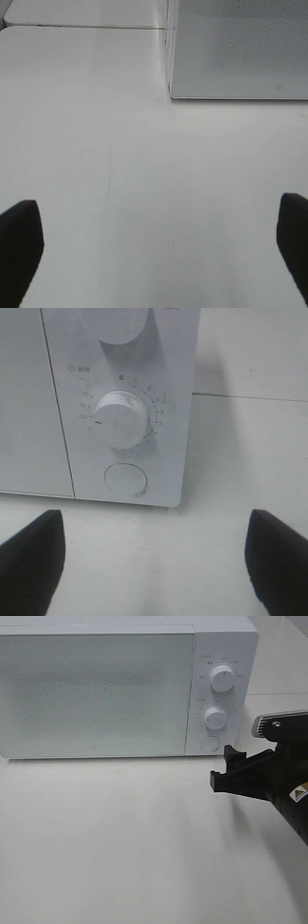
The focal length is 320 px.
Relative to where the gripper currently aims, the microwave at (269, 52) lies fifteen centimetres right and three centimetres up.
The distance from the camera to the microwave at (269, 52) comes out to forty-five centimetres.
